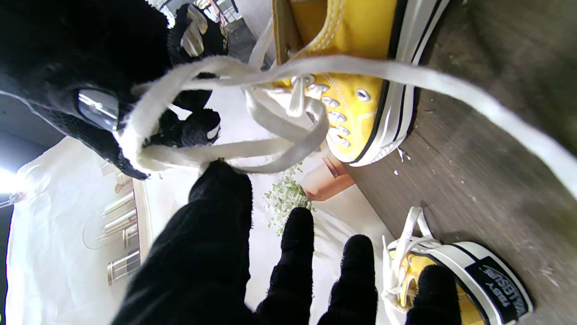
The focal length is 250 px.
Query: From the camera's point of view, which is nearer: the spot at pixel (530, 220) or the spot at pixel (107, 278)?
Result: The nearer one is the spot at pixel (530, 220).
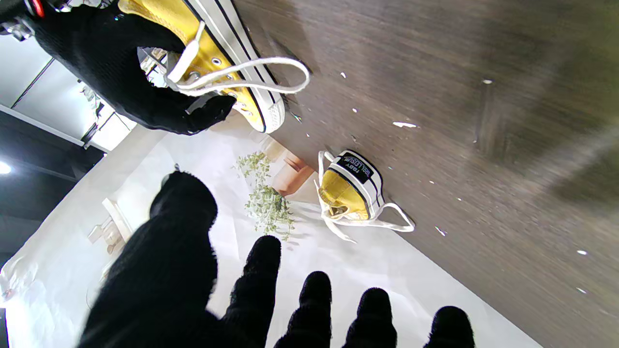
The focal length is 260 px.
Query: From the camera's point of view, which is nearer: the spot at pixel (587, 107) or the spot at pixel (378, 104)?
Result: The nearer one is the spot at pixel (587, 107).
